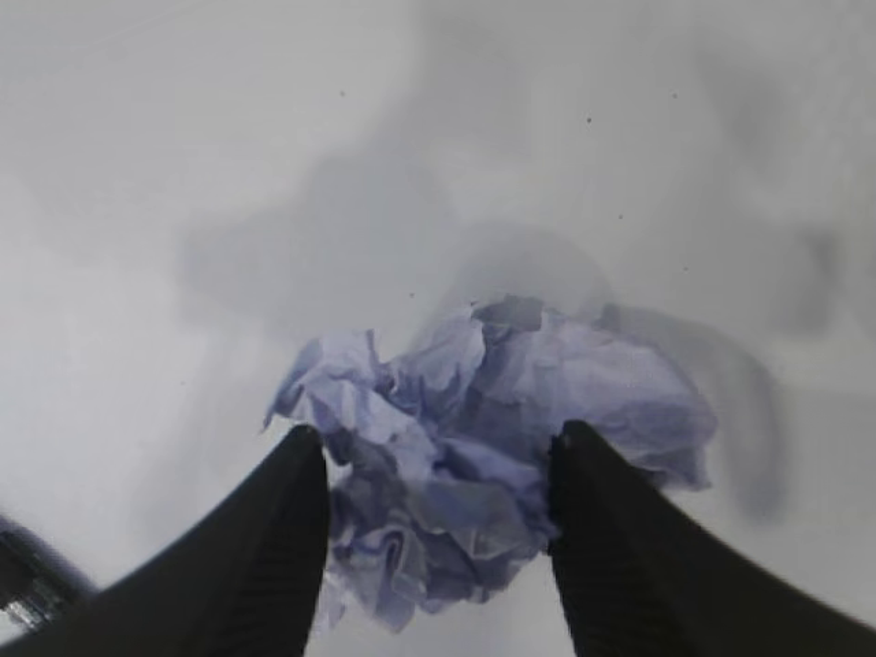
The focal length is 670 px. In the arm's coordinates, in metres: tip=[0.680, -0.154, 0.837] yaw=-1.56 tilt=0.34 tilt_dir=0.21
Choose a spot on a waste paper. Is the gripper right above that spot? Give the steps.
Waste paper: at (485, 445)
Where the gripper would land: (434, 444)
Error right in the image ≈ 0.009 m
Error up in the image ≈ 0.002 m
Image right, in the arm's axes = (cos(yaw), sin(yaw)) = (cos(-1.56), sin(-1.56)) = (0.011, -1.000)
Image up, in the arm's axes = (-sin(yaw), cos(yaw)) = (1.000, 0.011)
Move = error right · image right + error up · image up = 0.009 · (0.011, -1.000) + 0.002 · (1.000, 0.011) = (0.002, -0.009) m
Goal = tip + move = (0.680, -0.154) + (0.002, -0.009) = (0.682, -0.163) m
Distance to move = √(0.002² + (-0.009)²) = 0.009 m
Lined up (within 0.02 m)? 0.009 < 0.02, so yes
